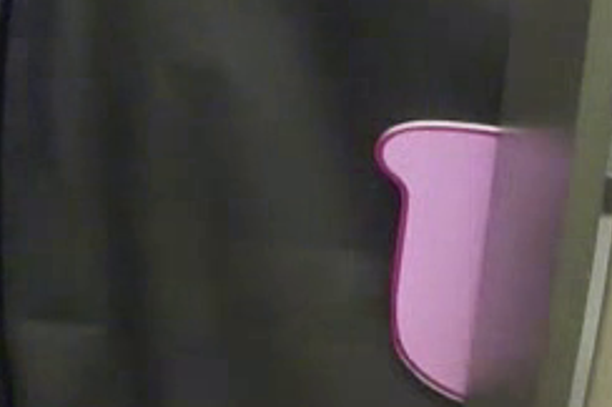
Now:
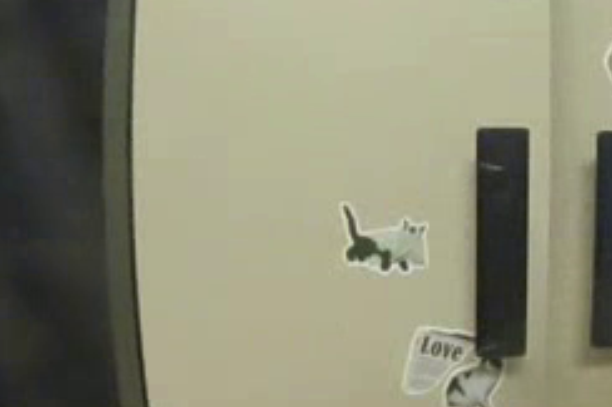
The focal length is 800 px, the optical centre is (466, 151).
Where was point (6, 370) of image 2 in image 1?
[191, 396]
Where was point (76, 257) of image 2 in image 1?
[312, 273]
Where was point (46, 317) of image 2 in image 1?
[259, 341]
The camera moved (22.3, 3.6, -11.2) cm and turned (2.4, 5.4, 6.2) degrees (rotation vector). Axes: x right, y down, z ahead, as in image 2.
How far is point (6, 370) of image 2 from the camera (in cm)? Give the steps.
In image 1: (191, 396)
Lens distortion: too large to triangulate
Depth ≈ 73.2 cm
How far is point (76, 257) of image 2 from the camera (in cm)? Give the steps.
In image 1: (312, 273)
Lens distortion: too large to triangulate
Depth ≈ 74.1 cm
